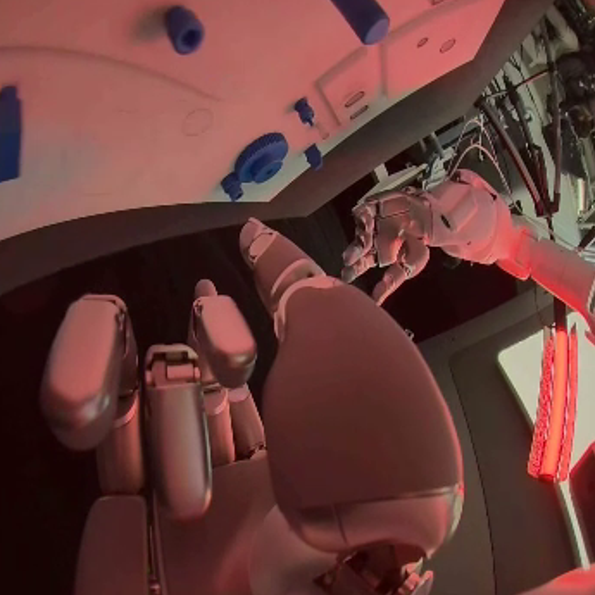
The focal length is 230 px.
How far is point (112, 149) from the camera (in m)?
0.109
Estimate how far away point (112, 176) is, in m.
0.129
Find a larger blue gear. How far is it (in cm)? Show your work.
Position in the image: (264, 157)
Opposite edges: (238, 177), (286, 141)
Size in the image = sqrt((286 - 238)^2 + (177 - 141)^2) = 60 px
True size ≈ 5.9 cm
Distance = focal length * true size / size in the image = 230 * 5.9 / 60 = 22.6 cm
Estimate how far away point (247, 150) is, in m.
0.203
